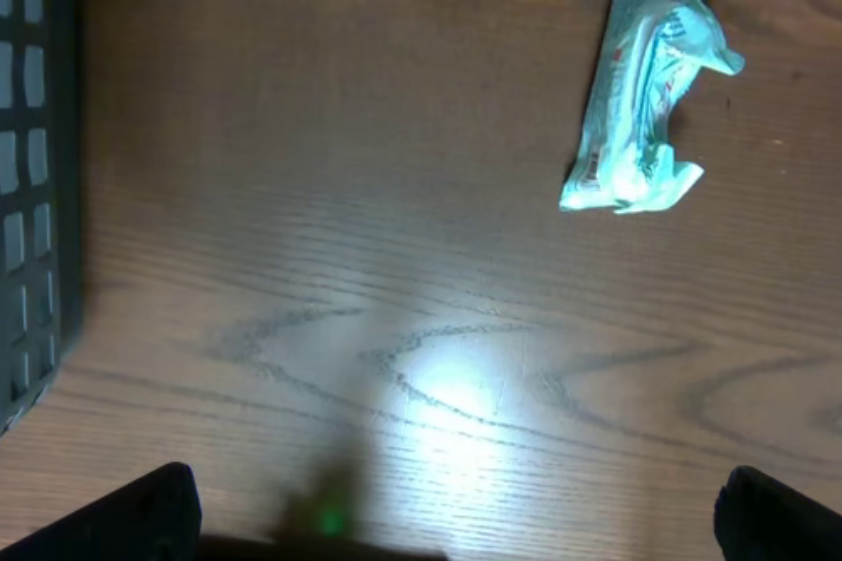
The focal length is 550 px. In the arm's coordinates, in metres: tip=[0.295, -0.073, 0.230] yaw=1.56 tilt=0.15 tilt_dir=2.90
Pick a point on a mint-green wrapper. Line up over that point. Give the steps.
Mint-green wrapper: at (639, 108)
Where the gripper would land: (440, 236)
Error right in the image ~ 0.094 m
Error up in the image ~ 0.071 m
Image right, in the arm's axes = (cos(yaw), sin(yaw)) = (cos(1.56), sin(1.56)) = (0.011, 1.000)
Image up, in the arm's axes = (-sin(yaw), cos(yaw)) = (-1.000, 0.011)
Move = error right * image right + error up * image up = 0.094 * (0.011, 1.000) + 0.071 * (-1.000, 0.011) = (-0.070, 0.095) m
Target = tip + move = (0.295, -0.073) + (-0.070, 0.095) = (0.225, 0.022) m
Length of the move = sqrt((-0.070)**2 + 0.095**2) = 0.118 m
Lined up to begin with (within 0.02 m)? 0.118 >= 0.02, so no
